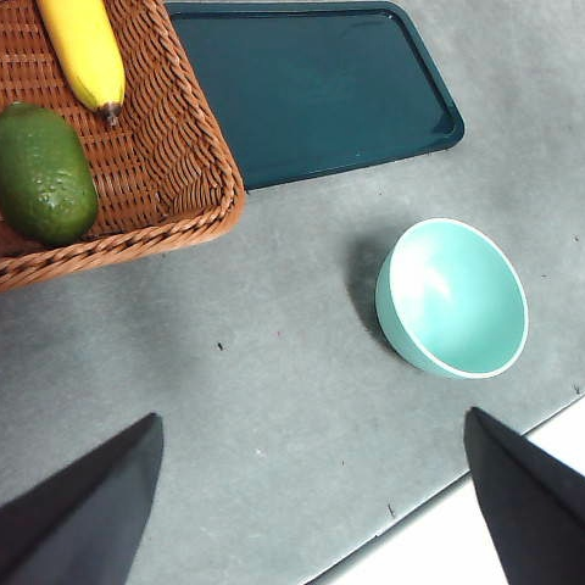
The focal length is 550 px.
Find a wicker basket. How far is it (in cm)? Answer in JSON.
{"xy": [179, 159], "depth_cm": 35.7}
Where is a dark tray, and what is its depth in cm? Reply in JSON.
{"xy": [307, 93], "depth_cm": 47.1}
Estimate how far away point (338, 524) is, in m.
0.356
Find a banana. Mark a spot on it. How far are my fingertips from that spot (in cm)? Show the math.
Where the fingertips would meet: pixel (320, 426), depth ~ 12.3 cm
Banana: pixel (81, 49), depth ~ 34.2 cm
Ahead = object depth - fingertip depth = 34.2 - 12.3 = 21.9 cm
Right of the fingertips ~ -14.6 cm
Down from the fingertips ~ -18.0 cm
Straight-line distance = sqrt(ahead**2 + right**2 + down**2) = sqrt(21.9**2 + (-14.6)**2 + (-18.0)**2) = 31.9 cm
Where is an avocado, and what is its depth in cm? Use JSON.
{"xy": [40, 173], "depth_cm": 28.9}
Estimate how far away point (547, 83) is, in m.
0.637
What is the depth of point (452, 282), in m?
0.459
